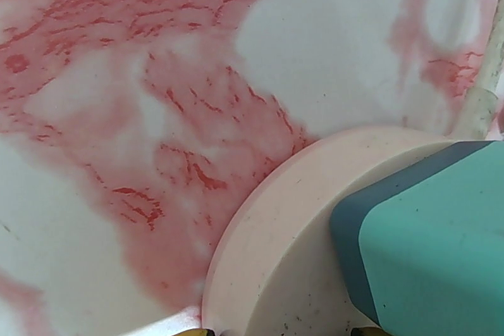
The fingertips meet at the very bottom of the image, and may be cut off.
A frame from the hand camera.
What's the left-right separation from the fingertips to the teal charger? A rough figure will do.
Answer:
Roughly 0.03 m right for the teal charger.
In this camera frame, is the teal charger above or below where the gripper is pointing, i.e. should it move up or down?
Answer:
It has to go up to point at the teal charger.
